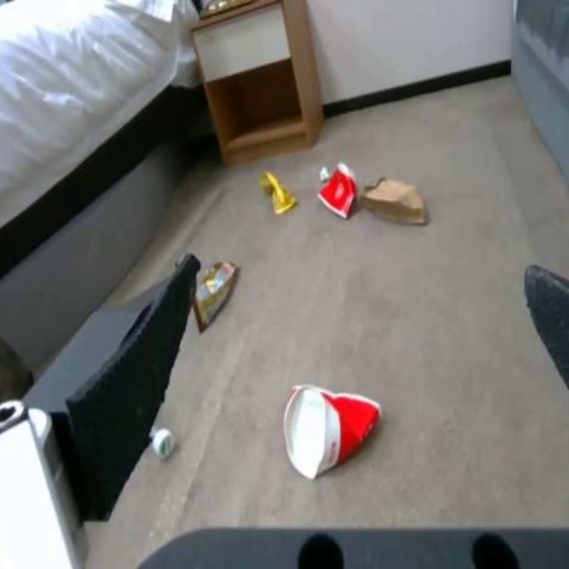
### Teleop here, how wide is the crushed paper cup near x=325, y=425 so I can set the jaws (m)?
0.116 m

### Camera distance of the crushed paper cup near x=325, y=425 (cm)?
52.7 cm

